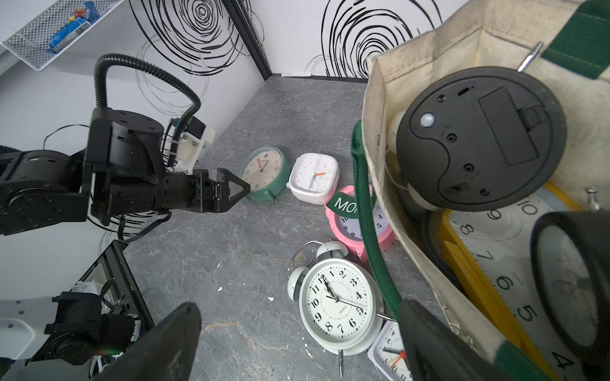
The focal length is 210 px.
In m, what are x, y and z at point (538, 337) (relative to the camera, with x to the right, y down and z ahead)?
(0.181, 0.104, 0.161)

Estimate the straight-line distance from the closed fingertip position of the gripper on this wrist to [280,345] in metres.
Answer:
0.291

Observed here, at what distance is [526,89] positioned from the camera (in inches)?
6.01

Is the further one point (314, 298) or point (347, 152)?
point (347, 152)

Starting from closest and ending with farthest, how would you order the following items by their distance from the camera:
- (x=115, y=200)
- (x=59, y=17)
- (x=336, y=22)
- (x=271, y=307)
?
(x=115, y=200), (x=271, y=307), (x=59, y=17), (x=336, y=22)

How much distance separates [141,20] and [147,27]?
15mm

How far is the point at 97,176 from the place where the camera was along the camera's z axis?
0.250 metres

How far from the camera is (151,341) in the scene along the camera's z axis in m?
0.070

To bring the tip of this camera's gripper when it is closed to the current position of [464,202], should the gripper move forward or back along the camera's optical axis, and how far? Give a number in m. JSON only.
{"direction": "forward", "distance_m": 0.107}

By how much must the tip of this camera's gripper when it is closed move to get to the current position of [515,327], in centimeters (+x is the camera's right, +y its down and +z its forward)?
(15.9, 4.4, 6.1)

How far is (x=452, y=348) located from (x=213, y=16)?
33.36 inches

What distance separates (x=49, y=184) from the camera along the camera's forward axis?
0.732ft

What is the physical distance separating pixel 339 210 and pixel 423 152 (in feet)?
0.541

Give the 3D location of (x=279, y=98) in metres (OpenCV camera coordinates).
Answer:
(-0.061, -0.269, 0.679)

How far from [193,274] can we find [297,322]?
0.857ft

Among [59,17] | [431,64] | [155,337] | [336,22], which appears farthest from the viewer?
[336,22]

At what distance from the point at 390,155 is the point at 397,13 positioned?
383 mm

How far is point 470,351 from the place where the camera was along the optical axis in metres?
0.065

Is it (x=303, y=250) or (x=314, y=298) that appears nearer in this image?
(x=314, y=298)

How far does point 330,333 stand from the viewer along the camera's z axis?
27.4 centimetres

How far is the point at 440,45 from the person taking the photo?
0.202 meters

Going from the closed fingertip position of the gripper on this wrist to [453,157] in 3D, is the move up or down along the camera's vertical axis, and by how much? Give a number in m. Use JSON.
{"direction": "up", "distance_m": 0.078}

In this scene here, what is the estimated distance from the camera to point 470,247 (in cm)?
20.5

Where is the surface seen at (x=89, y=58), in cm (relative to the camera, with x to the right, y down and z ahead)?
(-48.3, -28.3, 49.2)

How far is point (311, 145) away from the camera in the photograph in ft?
1.691

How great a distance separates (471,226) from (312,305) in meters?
0.211

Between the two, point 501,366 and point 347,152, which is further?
point 347,152
